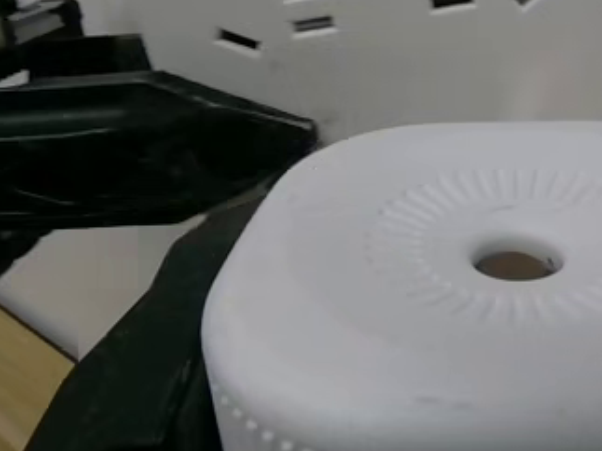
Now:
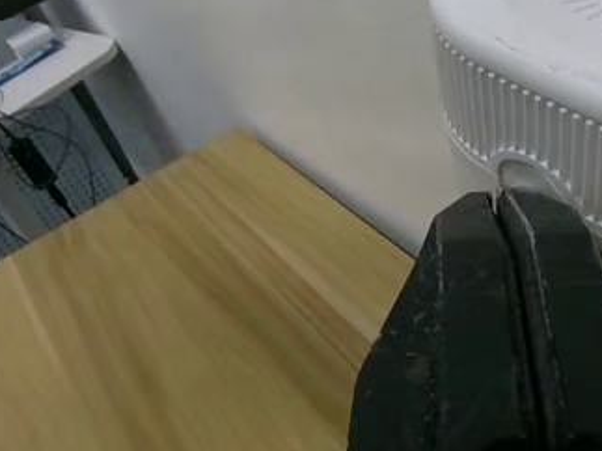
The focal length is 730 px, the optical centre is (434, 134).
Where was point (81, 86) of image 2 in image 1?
out of view
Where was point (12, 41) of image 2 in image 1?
out of view
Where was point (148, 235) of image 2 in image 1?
out of view
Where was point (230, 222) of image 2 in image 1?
out of view
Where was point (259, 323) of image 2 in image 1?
out of view
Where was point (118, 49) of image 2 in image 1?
out of view
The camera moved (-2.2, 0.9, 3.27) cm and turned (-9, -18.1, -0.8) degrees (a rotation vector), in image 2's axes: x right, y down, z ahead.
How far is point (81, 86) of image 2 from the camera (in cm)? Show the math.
Match in image 1: out of view, so can't triangulate
Depth ~ 95.5 cm
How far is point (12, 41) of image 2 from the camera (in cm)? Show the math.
Match in image 1: out of view, so can't triangulate
Depth ~ 94.8 cm
